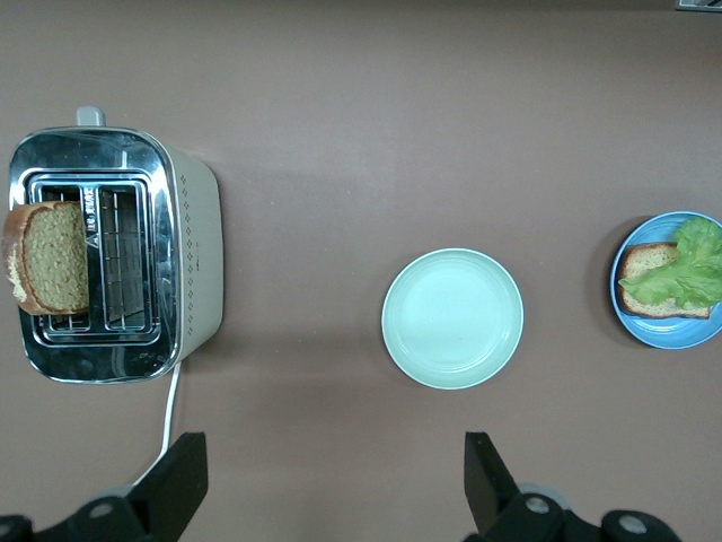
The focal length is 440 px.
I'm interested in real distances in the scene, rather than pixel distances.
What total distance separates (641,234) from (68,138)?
2.320 ft

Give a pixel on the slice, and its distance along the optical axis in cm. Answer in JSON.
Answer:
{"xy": [51, 254], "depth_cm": 39.6}

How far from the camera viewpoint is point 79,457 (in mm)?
615

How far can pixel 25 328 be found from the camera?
416 mm

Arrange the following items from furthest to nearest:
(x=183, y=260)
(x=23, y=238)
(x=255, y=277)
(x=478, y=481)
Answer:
(x=255, y=277) → (x=183, y=260) → (x=23, y=238) → (x=478, y=481)

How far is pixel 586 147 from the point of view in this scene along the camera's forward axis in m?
0.62

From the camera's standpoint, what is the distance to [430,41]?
59.1 centimetres

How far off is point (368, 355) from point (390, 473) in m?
0.18

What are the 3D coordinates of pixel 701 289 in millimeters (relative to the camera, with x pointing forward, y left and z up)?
(602, -467, -19)

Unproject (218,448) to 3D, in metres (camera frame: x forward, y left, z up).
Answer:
(0.626, 0.211, -0.249)

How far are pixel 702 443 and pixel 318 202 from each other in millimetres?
688

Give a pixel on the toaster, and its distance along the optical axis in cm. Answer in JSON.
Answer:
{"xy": [193, 259], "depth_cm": 46.4}

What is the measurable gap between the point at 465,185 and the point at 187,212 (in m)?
0.37

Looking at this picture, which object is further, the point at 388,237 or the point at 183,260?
the point at 388,237

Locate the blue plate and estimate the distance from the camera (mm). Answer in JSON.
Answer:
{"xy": [666, 334], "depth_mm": 634}

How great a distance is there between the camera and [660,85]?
61.4 cm

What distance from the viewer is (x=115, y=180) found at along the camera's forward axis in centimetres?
40.9

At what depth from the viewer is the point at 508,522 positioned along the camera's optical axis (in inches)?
3.88

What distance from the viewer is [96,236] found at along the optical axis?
0.41m

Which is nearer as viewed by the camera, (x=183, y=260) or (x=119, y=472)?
(x=183, y=260)
